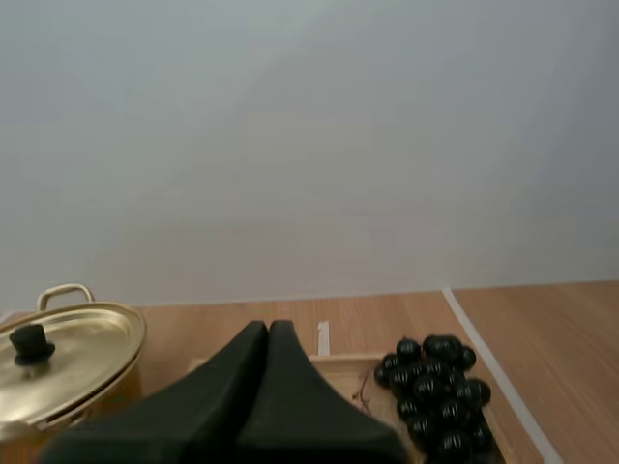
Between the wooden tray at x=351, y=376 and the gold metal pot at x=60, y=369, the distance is 0.245 m.
